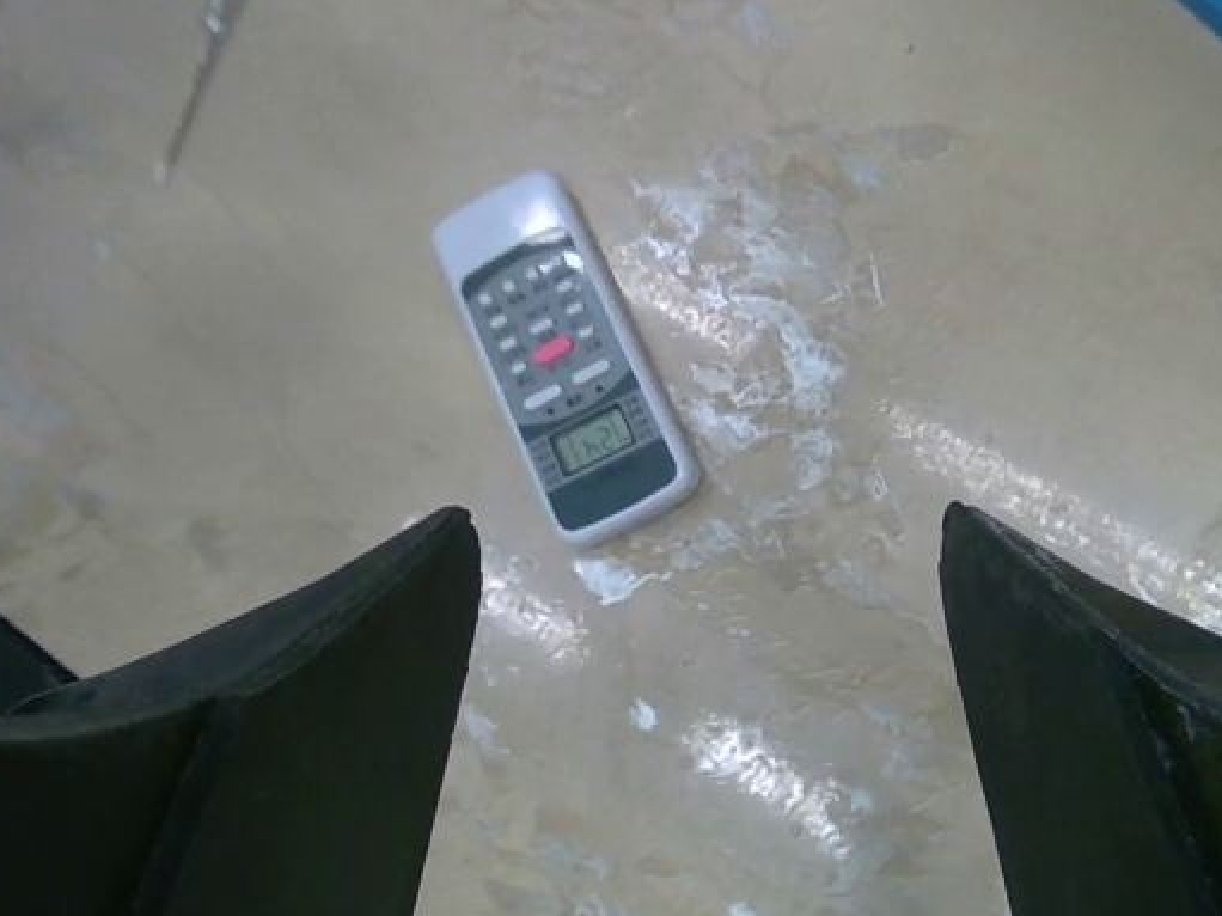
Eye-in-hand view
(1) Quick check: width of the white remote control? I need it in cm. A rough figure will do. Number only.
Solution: 5
